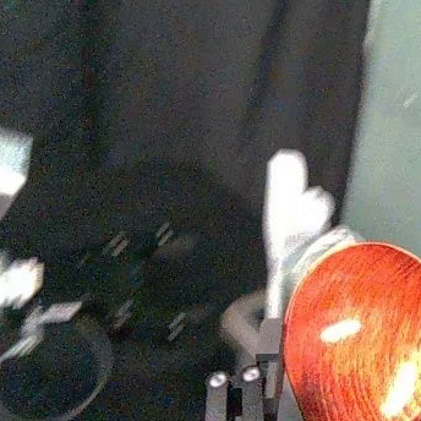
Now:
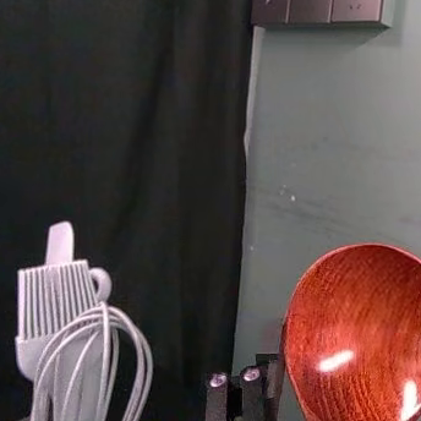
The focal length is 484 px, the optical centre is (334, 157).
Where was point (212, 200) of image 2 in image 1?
[330, 94]
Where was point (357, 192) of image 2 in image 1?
out of view
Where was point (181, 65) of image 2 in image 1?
out of view
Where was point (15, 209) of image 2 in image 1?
[167, 93]
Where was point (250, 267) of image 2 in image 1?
[358, 158]
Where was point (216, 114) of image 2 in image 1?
[340, 12]
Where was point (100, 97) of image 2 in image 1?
out of view
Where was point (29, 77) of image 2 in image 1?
out of view
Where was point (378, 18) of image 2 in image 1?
out of view
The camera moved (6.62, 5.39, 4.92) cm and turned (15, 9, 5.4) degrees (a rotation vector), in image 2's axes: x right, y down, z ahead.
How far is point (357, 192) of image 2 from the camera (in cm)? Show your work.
Same point in image 1: out of view, so can't triangulate
Estimated depth ≈ 76.1 cm
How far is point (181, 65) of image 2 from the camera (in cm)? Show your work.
Same point in image 1: out of view, so can't triangulate
Estimated depth ≈ 81.5 cm
